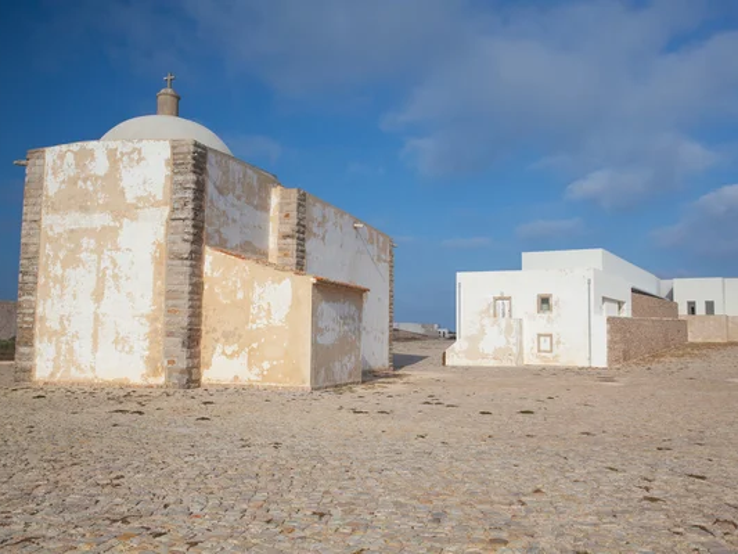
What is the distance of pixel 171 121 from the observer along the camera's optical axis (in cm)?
2090

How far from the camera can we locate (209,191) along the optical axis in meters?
16.6

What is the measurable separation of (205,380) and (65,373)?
145 inches

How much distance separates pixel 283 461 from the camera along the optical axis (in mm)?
7038

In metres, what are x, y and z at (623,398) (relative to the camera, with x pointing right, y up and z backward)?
(5.88, -2.80, -15.11)

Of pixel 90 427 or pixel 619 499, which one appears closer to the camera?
pixel 619 499

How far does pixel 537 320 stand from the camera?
30825 mm

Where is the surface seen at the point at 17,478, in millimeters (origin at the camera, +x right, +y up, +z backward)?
(-3316, -1899, -5991)

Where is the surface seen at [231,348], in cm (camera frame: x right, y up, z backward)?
(-341, -177, -1594)

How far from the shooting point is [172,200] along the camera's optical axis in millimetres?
16004

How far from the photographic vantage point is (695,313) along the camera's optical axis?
172 ft

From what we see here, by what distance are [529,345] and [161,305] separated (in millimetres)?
19789

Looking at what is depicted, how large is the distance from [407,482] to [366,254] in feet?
63.6

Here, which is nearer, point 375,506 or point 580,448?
point 375,506

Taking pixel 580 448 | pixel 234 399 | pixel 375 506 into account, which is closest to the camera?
pixel 375 506

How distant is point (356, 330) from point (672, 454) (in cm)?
1104

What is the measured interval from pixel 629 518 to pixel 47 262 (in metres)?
15.9

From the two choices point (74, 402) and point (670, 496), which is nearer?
point (670, 496)

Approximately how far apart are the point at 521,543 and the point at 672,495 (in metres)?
2.15

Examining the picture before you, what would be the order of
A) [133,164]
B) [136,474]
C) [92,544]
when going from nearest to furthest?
1. [92,544]
2. [136,474]
3. [133,164]

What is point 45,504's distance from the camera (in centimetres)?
514

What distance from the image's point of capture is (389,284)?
1084 inches

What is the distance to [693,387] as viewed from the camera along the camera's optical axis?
18.4m
